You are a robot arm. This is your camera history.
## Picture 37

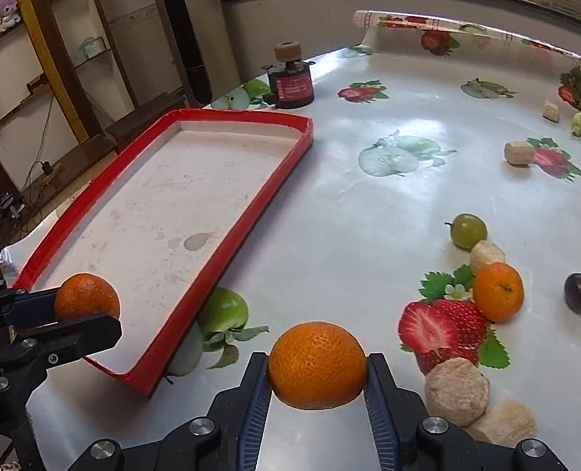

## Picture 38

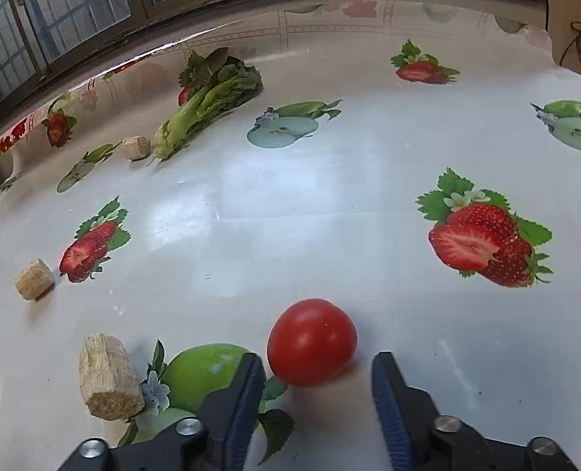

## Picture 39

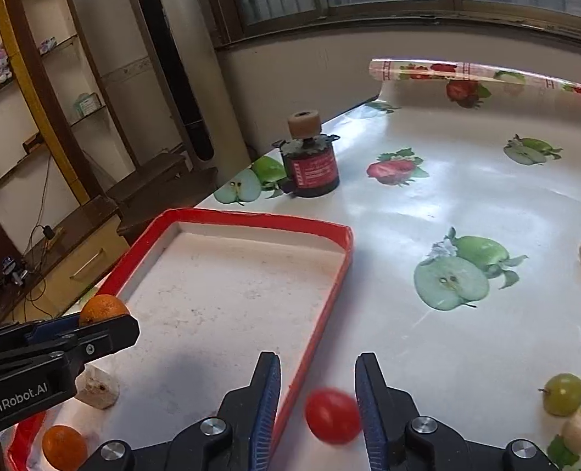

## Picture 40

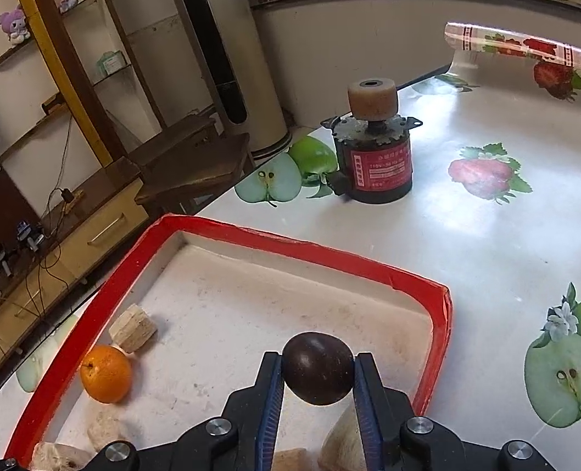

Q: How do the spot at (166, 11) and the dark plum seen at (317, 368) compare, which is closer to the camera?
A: The dark plum seen at (317, 368).
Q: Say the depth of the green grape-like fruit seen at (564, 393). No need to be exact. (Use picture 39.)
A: 13 centimetres.
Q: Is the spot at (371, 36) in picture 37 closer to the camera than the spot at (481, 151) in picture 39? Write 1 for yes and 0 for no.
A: 0
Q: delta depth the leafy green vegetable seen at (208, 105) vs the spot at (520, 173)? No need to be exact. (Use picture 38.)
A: 14 centimetres.
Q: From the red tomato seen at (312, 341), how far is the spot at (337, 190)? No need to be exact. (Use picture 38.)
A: 12 centimetres.
